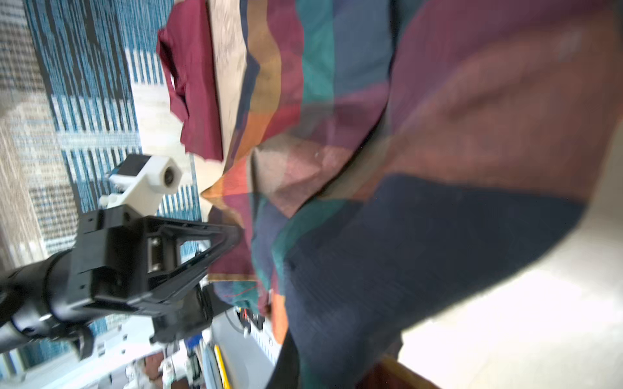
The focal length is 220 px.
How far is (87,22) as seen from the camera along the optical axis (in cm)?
46.9

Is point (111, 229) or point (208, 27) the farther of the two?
point (208, 27)

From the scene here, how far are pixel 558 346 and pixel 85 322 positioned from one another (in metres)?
0.300

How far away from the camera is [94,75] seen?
490 millimetres

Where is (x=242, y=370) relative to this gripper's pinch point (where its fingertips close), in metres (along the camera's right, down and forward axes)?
(-0.160, 0.363, 0.447)

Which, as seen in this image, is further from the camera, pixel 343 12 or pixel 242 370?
pixel 242 370

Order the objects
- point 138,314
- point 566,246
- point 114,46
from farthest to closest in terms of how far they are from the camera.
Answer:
point 114,46
point 138,314
point 566,246

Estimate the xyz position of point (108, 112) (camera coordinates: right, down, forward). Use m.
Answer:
(-0.471, -0.176, 0.516)

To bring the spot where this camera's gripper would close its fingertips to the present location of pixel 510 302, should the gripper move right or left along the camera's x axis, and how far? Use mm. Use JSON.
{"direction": "right", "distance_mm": 117}

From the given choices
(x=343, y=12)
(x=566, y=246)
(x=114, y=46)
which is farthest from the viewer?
(x=114, y=46)

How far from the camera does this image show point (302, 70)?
191mm

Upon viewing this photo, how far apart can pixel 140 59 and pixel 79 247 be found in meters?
0.574

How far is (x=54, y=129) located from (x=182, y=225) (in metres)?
0.529

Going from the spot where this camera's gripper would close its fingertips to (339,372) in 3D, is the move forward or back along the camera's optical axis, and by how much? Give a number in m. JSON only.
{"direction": "back", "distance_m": 0.034}

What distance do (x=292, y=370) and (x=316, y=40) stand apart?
0.637 ft

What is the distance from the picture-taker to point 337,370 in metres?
0.061

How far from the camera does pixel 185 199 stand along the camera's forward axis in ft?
2.168

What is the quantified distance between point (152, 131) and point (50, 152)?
19.3 cm

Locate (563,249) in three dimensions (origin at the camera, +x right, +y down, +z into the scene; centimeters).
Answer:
(12.4, 2.6, 10.6)

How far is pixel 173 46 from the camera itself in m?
0.415

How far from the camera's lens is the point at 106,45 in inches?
19.44

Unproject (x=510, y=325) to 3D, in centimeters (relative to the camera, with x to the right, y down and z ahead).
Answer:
(11.7, 7.2, 12.6)

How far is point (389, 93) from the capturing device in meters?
0.133

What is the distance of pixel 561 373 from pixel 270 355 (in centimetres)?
39.3

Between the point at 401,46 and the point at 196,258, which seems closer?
the point at 401,46

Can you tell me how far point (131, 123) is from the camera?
1.796ft

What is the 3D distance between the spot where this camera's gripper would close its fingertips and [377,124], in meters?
0.114
